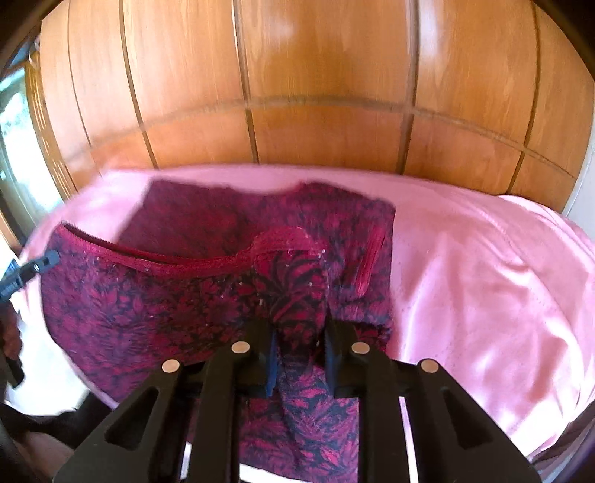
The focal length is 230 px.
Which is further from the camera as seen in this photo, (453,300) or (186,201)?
(186,201)

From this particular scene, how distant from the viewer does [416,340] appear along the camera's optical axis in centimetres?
20.5

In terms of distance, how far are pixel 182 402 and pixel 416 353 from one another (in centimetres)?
22.0

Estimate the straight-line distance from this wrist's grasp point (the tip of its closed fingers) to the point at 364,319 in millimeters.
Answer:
100

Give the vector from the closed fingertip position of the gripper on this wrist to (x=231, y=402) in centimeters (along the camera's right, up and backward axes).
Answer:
(-1.9, -0.6, 7.8)

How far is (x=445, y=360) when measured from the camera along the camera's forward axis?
0.187 m

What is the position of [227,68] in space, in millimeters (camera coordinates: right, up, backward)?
(-171, 431, -416)

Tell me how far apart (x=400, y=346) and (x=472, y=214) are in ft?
1.121

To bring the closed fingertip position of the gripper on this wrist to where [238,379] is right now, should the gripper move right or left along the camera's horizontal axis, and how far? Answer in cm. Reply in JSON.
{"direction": "left", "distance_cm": 2.0}

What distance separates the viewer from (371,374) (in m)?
0.061

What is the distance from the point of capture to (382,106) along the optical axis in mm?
436

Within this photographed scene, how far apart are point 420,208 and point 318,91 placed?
342 millimetres

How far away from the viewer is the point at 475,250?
0.290m

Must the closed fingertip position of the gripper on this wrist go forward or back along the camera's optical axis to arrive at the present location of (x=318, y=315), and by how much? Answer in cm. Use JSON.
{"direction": "back", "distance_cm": 3.7}

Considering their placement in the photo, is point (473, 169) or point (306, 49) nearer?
point (306, 49)

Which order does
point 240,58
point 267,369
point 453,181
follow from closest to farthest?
point 267,369 < point 240,58 < point 453,181

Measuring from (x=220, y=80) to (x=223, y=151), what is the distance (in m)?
0.204

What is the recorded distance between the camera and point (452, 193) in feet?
1.420

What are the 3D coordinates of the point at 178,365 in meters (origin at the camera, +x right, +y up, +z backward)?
(-0.040, -0.040, -0.063)

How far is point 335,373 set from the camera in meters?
0.071

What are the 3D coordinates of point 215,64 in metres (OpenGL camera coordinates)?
(-0.201, 0.447, -0.405)

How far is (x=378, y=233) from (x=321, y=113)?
0.386m

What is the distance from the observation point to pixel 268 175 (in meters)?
0.517

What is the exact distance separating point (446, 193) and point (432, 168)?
0.379 ft

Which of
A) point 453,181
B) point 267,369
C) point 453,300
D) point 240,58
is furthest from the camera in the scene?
point 453,181

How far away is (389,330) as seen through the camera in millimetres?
210

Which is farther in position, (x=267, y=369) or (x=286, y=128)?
(x=286, y=128)
